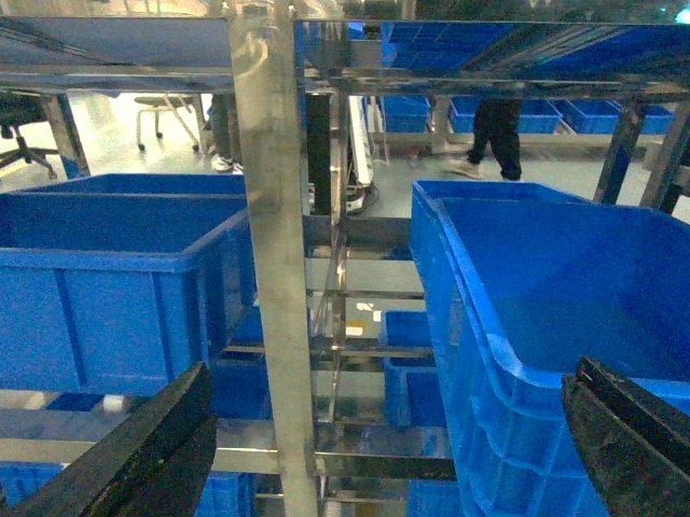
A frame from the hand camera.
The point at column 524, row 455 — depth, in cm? 29.6
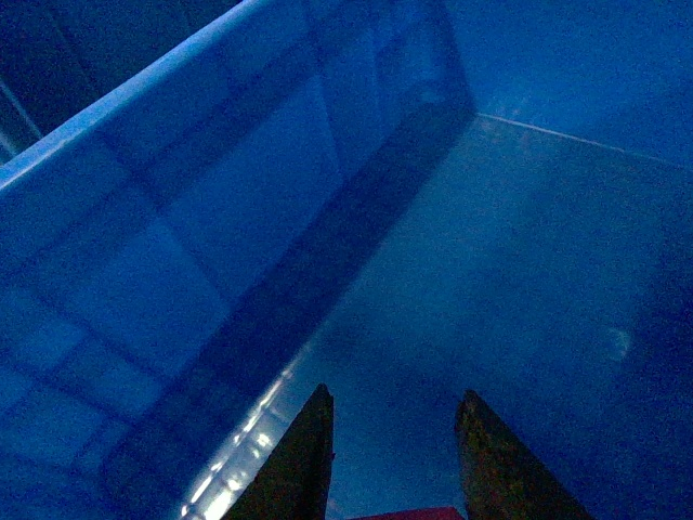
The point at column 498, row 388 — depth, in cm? 25.4
